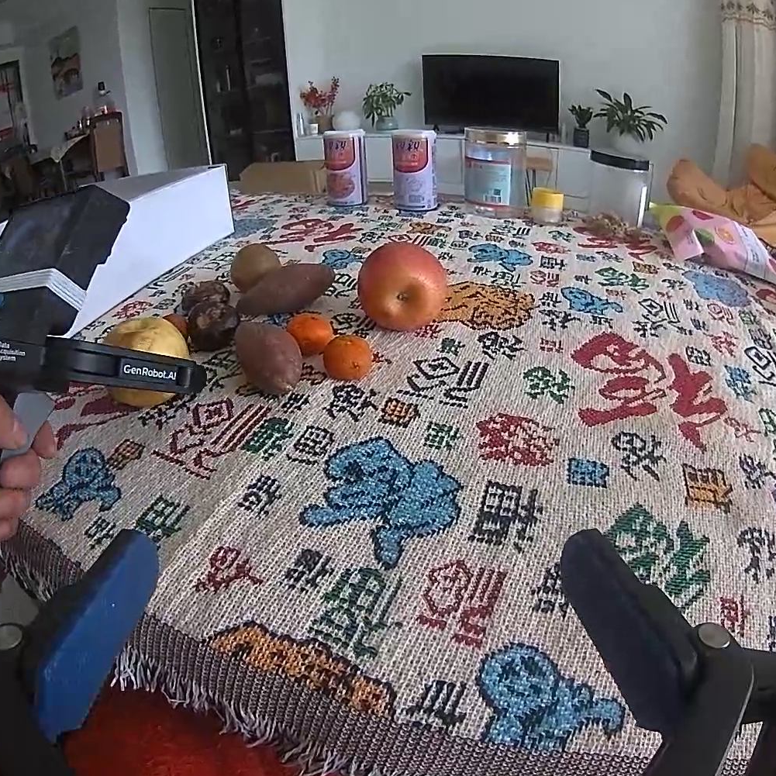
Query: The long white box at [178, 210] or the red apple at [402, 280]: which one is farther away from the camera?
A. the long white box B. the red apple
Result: A
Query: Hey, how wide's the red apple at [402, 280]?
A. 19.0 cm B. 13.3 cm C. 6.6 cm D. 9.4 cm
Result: C
